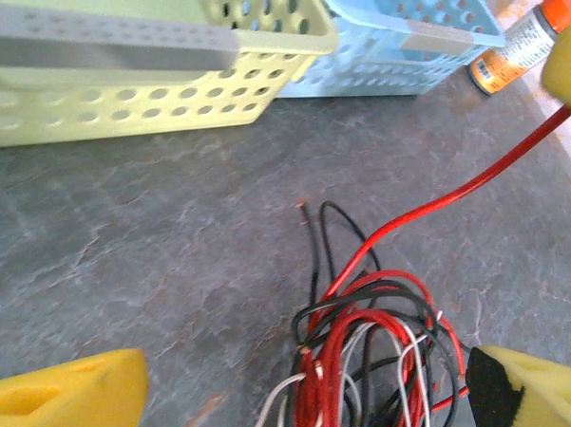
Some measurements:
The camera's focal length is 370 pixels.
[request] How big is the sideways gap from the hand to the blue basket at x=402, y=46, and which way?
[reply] 0.062 meters to the right
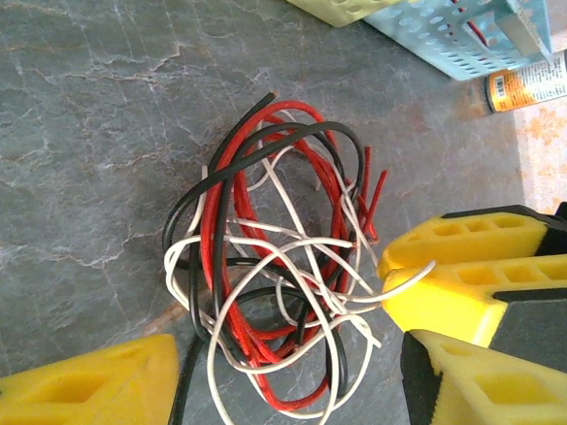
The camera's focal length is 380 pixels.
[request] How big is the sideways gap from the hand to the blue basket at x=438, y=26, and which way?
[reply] 0.104 meters to the right
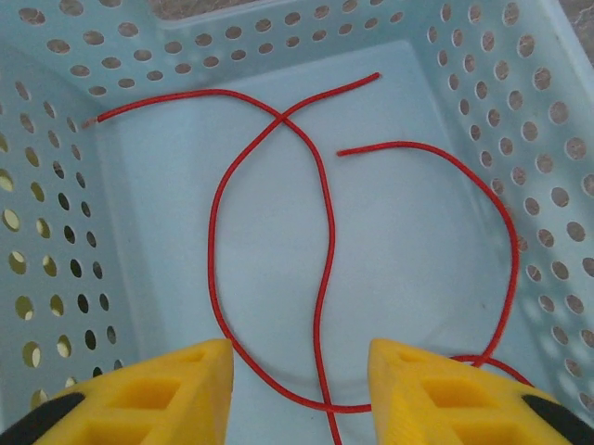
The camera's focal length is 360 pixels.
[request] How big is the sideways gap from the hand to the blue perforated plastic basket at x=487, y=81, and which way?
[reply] 0.085 meters to the right
